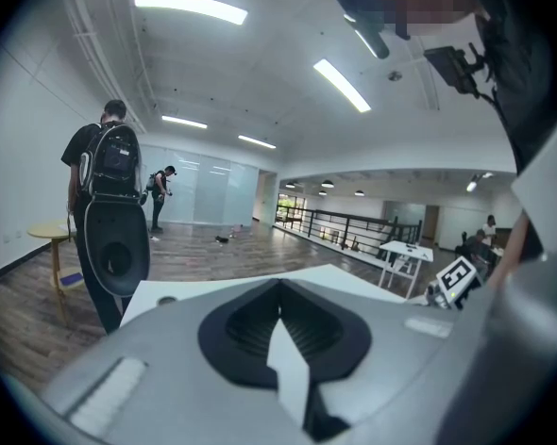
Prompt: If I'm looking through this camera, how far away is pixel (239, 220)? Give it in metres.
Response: About 4.865 metres from the camera.

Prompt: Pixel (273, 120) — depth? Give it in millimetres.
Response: It's roughly 3646 millimetres from the lens.

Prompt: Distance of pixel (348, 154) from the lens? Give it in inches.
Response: The camera is 123.7 inches from pixel (348, 154).

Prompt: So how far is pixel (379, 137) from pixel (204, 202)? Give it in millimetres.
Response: roughly 5043 millimetres

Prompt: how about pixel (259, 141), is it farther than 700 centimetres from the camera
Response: no

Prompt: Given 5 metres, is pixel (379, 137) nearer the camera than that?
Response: yes

